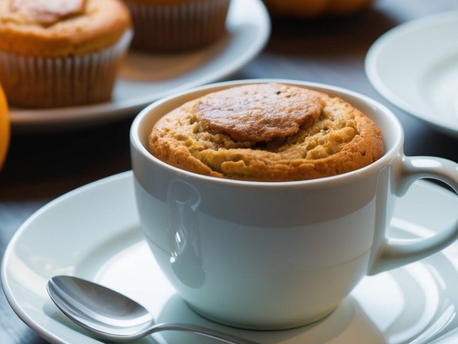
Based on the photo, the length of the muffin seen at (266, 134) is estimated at 8.0 cm.
